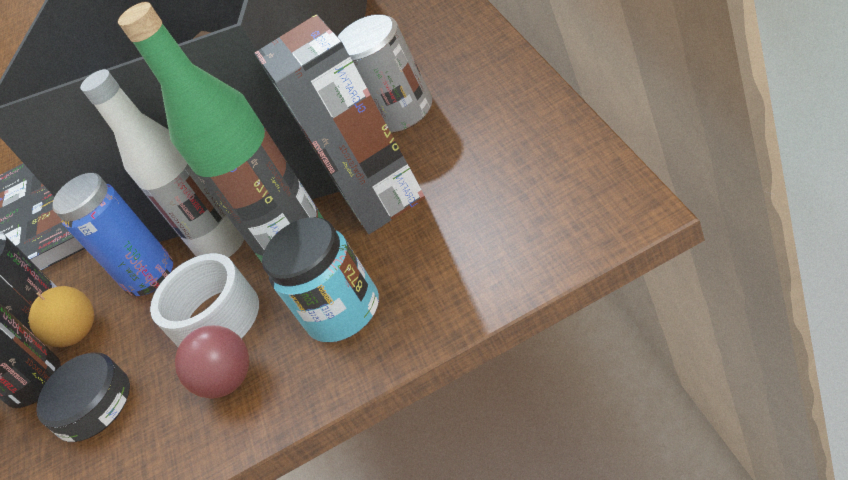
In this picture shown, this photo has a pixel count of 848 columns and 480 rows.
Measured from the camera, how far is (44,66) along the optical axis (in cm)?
106.5

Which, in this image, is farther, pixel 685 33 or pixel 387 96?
pixel 387 96

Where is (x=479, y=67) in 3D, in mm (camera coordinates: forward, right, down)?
(1073, 63, -195)

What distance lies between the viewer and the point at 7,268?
1.001m

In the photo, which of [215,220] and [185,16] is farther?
[185,16]

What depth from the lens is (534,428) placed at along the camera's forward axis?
1.712 metres

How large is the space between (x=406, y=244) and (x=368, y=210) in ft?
0.171

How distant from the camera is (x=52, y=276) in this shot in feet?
3.659

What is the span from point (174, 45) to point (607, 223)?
1.316 feet

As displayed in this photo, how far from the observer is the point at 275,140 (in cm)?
96.7

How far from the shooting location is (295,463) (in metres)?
0.817

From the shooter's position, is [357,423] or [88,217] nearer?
[357,423]

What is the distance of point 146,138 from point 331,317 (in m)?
0.261

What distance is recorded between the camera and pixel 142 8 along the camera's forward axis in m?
0.773

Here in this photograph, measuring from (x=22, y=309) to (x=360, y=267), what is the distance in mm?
416

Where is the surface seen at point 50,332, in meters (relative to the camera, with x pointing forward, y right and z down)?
(0.972, -0.383, 0.095)

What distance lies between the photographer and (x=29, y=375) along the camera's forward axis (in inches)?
37.25
